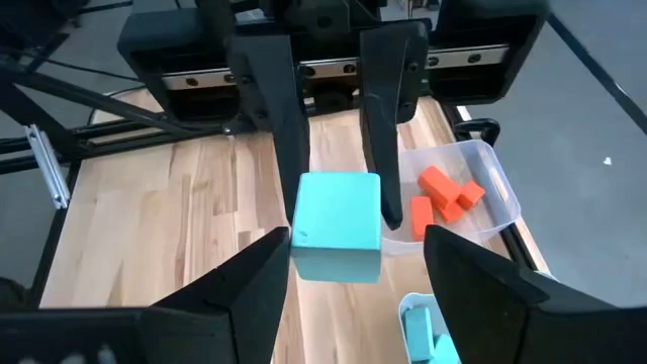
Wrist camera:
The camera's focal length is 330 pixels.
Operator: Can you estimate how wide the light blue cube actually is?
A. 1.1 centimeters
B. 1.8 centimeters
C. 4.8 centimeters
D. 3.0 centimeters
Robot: D
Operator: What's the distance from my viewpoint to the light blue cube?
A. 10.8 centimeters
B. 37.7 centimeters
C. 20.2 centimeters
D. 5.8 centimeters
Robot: A
